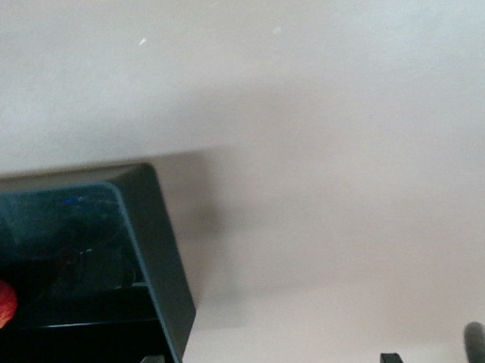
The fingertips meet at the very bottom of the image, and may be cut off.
Measured left/right from the fingertips, the apple sits 14 in to the left.
The left/right gap between the gripper fingers and the box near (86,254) measures 10 in to the left.
In the pointing direction, the distance still to close between the jaws and the box is 11 in.
The gripper's remaining advance to be level with the apple is 11 in.
